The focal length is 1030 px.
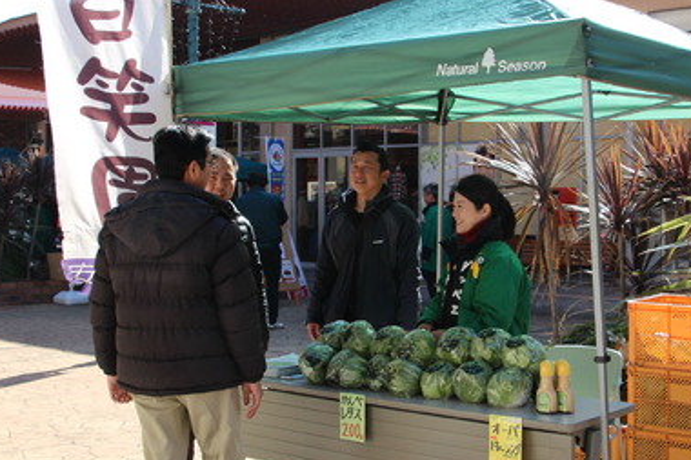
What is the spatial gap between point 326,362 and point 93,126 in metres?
2.36

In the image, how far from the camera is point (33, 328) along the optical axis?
13127 mm

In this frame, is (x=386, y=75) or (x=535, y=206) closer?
(x=386, y=75)

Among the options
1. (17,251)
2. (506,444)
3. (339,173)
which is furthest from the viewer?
(339,173)

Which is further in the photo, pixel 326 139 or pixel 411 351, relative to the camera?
pixel 326 139

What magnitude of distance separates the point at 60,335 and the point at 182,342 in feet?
29.0

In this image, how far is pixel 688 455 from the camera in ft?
17.4

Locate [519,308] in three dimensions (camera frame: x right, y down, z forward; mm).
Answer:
(831, 374, 4907)

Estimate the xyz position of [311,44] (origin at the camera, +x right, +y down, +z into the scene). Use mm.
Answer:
(-160, -896, 5048)

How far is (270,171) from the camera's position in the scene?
16745 mm

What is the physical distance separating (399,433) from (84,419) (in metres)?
4.11

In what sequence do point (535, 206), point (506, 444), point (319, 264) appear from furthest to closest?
point (535, 206)
point (319, 264)
point (506, 444)

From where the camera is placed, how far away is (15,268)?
16829 mm

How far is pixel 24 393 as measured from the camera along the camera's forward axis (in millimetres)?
8782

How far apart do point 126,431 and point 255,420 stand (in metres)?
2.63

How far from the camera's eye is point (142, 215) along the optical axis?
4.07 meters

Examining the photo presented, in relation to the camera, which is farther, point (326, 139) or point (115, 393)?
point (326, 139)

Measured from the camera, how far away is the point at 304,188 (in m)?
20.9

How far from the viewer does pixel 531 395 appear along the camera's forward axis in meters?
4.13

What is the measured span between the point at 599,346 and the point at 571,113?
8.74ft

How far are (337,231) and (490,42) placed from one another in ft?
6.16

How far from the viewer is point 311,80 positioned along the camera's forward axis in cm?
469

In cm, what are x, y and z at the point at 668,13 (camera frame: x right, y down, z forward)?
(433, -291, 1374)
